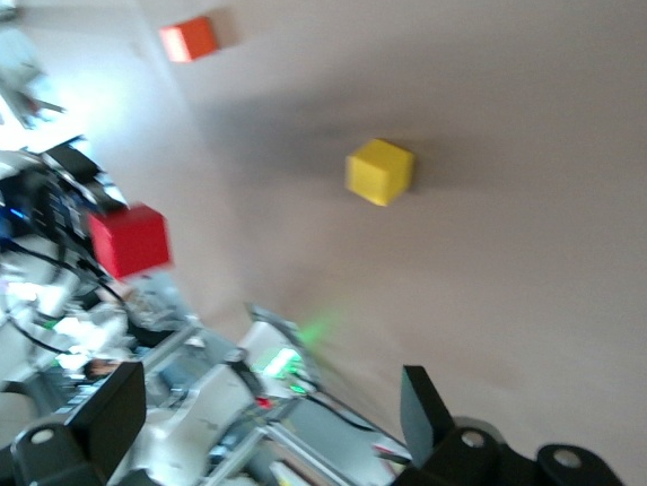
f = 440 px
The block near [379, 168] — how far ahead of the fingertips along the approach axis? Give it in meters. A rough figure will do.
0.31 meters
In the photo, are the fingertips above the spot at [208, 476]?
Yes
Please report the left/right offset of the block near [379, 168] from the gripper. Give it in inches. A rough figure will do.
Right 4 inches
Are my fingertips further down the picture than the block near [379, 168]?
Yes
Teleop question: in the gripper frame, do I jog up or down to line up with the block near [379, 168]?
Up
